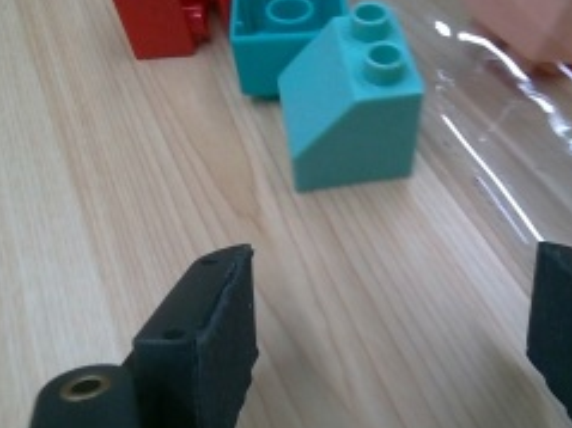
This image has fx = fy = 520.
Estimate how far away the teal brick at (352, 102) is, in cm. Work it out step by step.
Physical span: about 4.0 cm
Opposite edges: (341, 18), (364, 181)
Span in the image = sqrt((364 - 341)^2 + (181 - 18)^2) = 165 px
Depth = focal length * physical span / span in the image = 520 * 4.0 / 165 = 12.6 cm
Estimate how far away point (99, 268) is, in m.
0.12
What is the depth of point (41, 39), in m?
0.17
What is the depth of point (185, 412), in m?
0.06
